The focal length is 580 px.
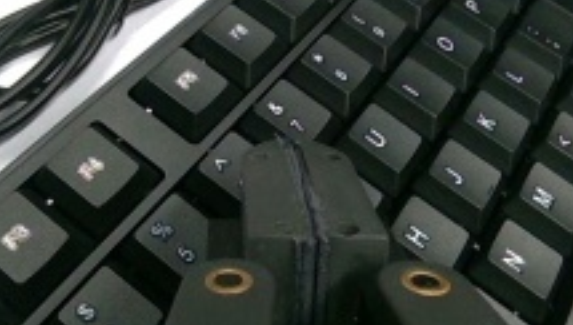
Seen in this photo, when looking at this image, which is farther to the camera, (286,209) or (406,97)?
(406,97)

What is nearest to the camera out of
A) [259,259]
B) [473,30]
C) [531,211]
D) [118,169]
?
[259,259]

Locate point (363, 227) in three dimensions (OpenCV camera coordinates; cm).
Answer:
(1.0, 0.9, 7.7)

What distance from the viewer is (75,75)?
0.14m

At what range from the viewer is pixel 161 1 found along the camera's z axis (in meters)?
0.16

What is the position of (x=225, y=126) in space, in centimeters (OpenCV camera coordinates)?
(-1.3, -0.8, 12.4)

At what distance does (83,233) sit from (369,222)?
0.185ft

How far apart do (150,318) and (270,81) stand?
0.199 ft

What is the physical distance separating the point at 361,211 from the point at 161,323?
42mm

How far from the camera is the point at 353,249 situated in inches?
2.95

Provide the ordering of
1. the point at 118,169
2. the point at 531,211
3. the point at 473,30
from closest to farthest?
the point at 118,169 < the point at 531,211 < the point at 473,30

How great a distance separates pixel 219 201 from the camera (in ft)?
0.38

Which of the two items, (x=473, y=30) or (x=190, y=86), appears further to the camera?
(x=473, y=30)

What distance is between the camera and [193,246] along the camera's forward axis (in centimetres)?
10.6

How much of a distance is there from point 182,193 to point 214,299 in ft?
0.17

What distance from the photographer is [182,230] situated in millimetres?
107

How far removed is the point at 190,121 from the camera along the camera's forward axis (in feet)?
0.39

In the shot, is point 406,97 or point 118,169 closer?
point 118,169

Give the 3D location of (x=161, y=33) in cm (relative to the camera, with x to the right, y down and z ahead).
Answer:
(-3.5, -3.6, 15.7)

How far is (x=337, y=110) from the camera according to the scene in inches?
5.15

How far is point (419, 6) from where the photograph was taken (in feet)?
0.50

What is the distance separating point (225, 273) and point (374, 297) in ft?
0.06

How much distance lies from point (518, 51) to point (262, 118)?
74 mm
